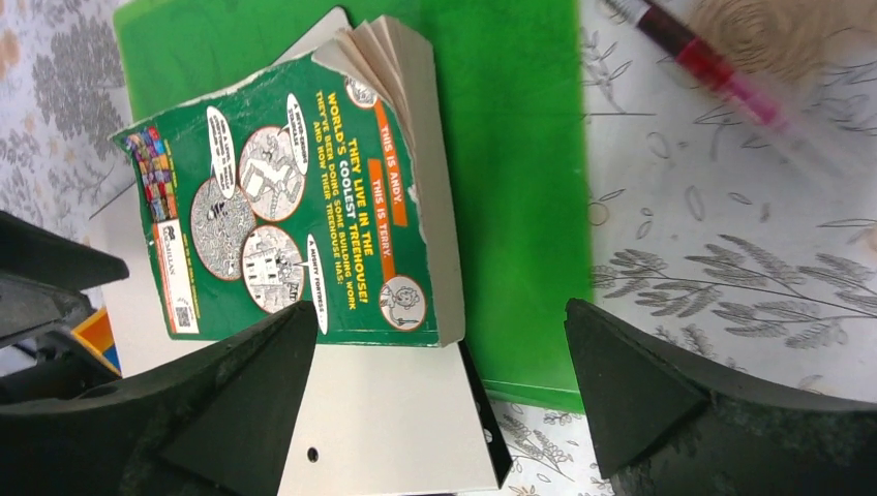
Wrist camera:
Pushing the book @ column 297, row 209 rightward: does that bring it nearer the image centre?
yes
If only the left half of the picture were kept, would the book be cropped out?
no
